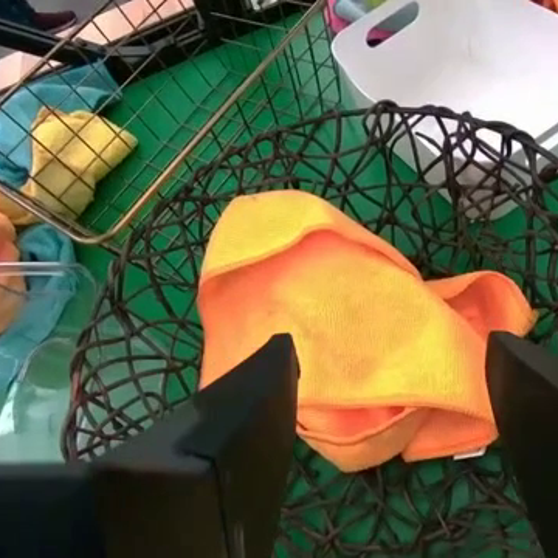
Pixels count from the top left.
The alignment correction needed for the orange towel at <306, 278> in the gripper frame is 33 mm to the left and 54 mm down.
